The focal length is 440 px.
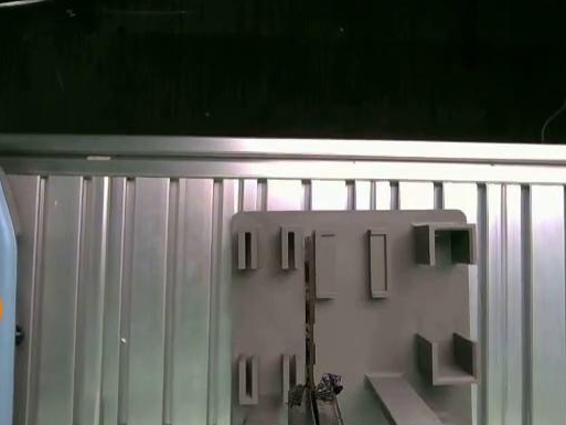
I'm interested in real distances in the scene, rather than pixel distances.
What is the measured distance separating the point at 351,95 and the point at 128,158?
34.61 inches

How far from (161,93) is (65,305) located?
2.914 ft

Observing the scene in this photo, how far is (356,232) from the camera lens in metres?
0.382

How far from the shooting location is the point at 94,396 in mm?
380

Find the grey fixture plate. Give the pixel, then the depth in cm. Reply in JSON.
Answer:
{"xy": [356, 330], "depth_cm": 37.6}

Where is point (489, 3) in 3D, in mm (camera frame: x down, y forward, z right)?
(-569, 1190, 563)

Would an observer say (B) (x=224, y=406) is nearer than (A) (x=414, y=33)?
Yes

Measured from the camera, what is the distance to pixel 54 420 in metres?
0.378

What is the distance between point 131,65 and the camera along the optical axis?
1170mm

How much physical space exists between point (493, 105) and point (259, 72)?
25.03 inches

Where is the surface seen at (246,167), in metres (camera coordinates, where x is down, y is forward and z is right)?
(-0.040, 0.392, -0.032)

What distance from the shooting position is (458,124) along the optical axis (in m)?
1.173

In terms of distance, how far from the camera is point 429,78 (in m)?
1.176

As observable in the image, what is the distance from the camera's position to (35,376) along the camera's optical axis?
15.14 inches

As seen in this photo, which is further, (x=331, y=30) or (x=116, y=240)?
(x=331, y=30)

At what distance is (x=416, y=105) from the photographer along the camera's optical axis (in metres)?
1.172

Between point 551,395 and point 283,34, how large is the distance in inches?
41.45

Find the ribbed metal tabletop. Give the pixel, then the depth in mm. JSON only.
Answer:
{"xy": [153, 315], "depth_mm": 385}
